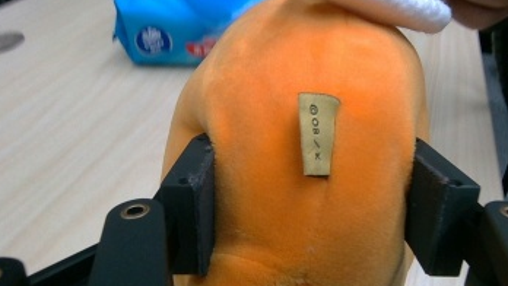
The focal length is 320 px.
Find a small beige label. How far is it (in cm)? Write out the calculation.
Location: (320, 105)
Edges: (318, 94), (318, 174)
Apparent size = 174 - 94 = 80 px
Real size ≈ 2.0 cm
Distance = focal length × real size / apparent size = 320 × 2.0 / 80 = 8.0 cm
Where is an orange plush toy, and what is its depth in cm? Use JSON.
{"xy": [302, 97], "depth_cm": 7.8}
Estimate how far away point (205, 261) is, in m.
0.076
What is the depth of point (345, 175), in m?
0.077
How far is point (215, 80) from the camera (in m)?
0.086
